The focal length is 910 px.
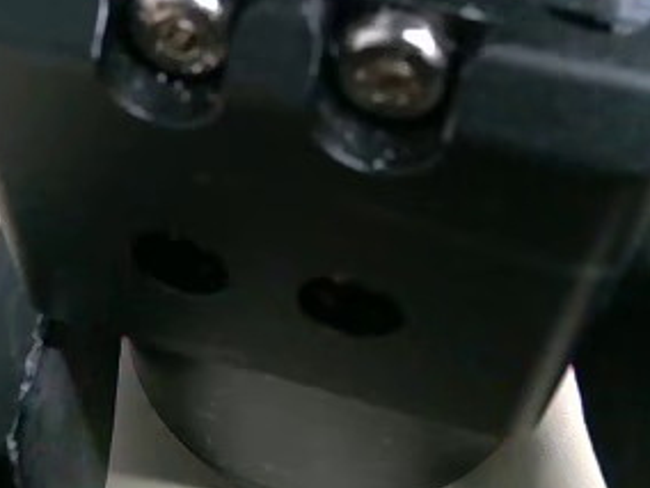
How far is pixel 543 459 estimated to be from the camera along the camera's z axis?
0.325ft

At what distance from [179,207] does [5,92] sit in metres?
0.013

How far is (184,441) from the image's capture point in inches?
3.63

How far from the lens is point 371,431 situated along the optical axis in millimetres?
80

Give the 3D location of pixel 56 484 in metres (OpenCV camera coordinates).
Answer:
(-0.020, 0.018, 0.068)

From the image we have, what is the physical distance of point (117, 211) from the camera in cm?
5.7

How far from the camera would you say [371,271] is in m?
0.057

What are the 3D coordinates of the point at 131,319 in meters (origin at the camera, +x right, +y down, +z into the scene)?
(-0.014, 0.005, 0.065)

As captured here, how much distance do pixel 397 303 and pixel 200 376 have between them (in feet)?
0.080

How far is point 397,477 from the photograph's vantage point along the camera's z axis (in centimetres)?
8.5

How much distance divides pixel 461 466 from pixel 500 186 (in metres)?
0.047

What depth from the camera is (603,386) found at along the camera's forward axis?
0.082 m

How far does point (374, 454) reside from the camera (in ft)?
0.267

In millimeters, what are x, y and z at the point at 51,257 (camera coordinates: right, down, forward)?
(-19, 1, 62)

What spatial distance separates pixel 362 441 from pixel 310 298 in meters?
0.024

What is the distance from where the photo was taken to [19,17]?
50 mm

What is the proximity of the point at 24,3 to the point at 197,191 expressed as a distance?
0.015 m
